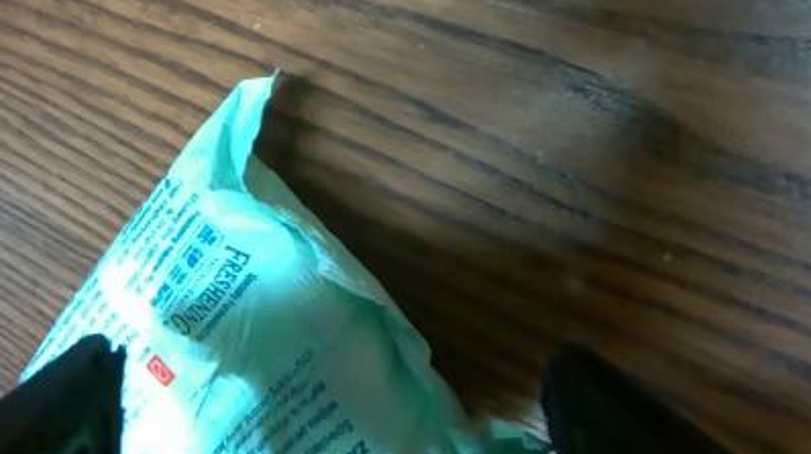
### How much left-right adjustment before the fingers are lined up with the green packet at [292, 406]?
left by 0.008 metres

